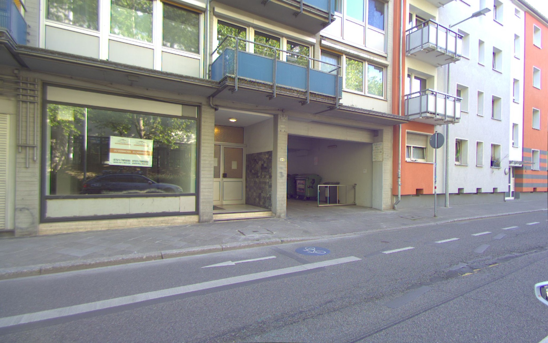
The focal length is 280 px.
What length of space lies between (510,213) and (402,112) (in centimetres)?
612

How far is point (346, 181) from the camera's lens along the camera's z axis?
14.1m

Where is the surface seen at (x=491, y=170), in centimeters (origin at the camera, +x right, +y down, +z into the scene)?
(1288, -16, 1677)

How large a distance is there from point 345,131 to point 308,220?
4527 millimetres

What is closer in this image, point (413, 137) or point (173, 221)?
point (173, 221)

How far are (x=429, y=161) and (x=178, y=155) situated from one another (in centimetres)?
1144

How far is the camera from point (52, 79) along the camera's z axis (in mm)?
6468

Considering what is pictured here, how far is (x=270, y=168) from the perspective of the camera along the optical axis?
31.3 feet

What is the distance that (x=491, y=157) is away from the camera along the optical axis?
17169 mm

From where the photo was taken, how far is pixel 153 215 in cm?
759

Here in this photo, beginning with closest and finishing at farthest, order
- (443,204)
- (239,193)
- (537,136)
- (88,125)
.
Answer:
(239,193), (88,125), (443,204), (537,136)

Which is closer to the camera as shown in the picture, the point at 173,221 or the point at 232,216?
the point at 173,221

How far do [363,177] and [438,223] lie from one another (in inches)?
167

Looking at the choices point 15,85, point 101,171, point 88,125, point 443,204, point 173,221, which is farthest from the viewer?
point 101,171

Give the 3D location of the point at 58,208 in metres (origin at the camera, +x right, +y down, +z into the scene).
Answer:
(-5.09, 0.78, 6.56)

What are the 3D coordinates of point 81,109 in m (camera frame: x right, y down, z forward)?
(-4.89, -1.56, 7.07)

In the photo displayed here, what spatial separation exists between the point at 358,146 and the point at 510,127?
1287 centimetres

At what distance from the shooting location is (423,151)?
14.0 m

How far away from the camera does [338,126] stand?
11.6 m

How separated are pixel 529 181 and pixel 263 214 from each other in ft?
67.6

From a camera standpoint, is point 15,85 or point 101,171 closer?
point 15,85

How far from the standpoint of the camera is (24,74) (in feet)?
20.3

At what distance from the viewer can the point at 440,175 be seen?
46.1 feet
